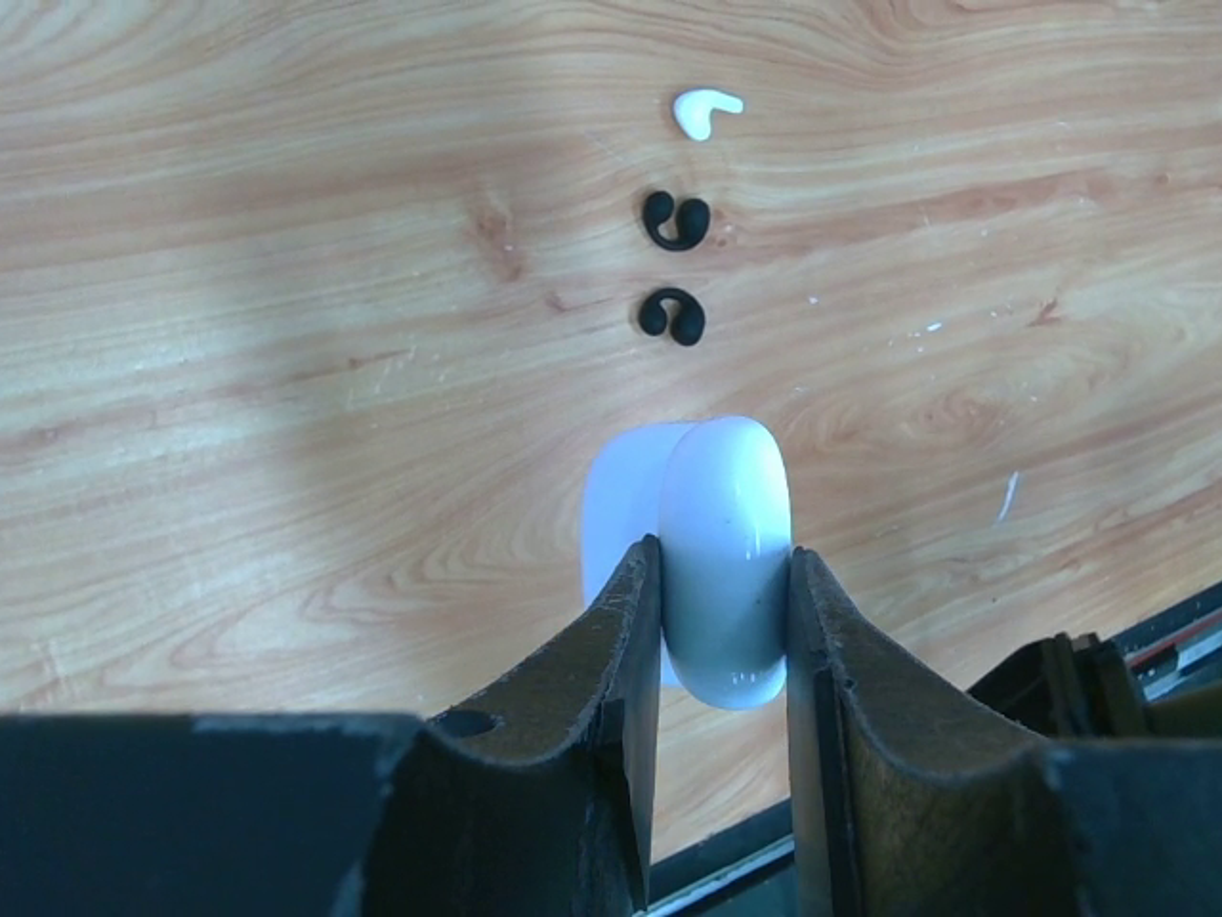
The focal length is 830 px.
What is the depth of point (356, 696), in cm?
31.2
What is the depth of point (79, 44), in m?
0.24
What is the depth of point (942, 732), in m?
0.07
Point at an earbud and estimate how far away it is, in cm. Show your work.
Location: (657, 205)
Edges: (643, 216), (706, 229)
Size in pixels = √((706 - 643)² + (229 - 216)²) = 64 px
Physical size ≈ 2.6 cm
Depth = focal length × physical size / size in pixels = 830 × 2.6 / 64 = 33.7 cm
